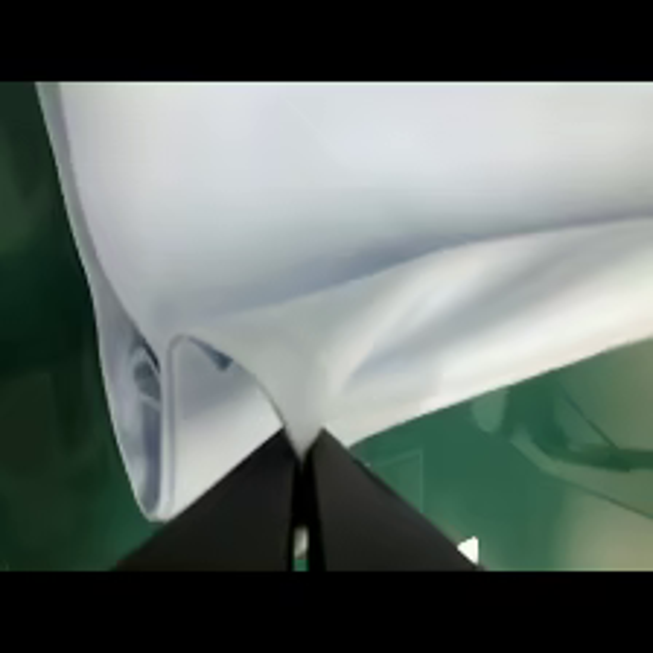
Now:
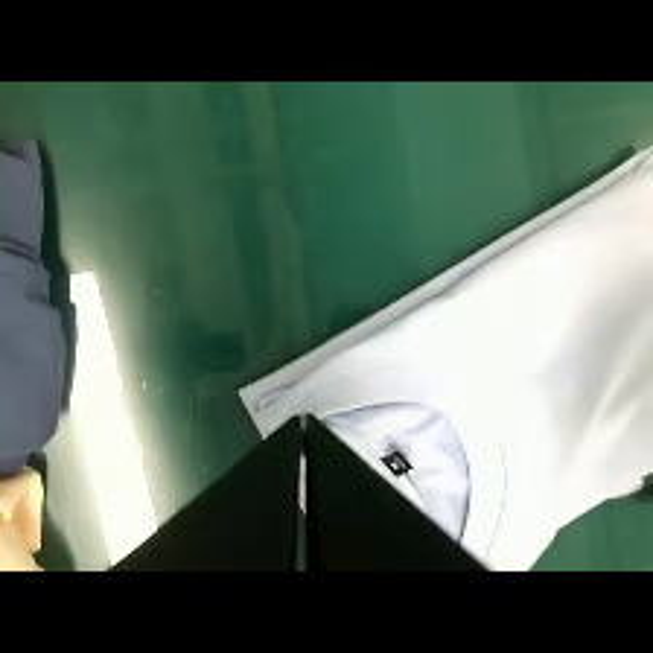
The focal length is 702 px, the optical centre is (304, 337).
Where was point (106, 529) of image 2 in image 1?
out of view
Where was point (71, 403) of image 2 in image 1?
out of view
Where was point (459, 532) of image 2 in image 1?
[408, 358]
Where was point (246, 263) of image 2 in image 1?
out of view
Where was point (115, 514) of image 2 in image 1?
out of view
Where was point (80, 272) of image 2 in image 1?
out of view
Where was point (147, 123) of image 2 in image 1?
out of view
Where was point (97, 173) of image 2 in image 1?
out of view
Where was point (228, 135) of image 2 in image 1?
out of view
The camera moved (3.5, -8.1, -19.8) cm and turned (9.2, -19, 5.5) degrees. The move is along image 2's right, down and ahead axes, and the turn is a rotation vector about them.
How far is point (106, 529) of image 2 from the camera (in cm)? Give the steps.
Match in image 1: out of view, so can't triangulate
Depth by eye ≈ 43.8 cm
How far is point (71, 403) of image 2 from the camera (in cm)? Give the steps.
Match in image 1: out of view, so can't triangulate
Depth by eye ≈ 43.5 cm
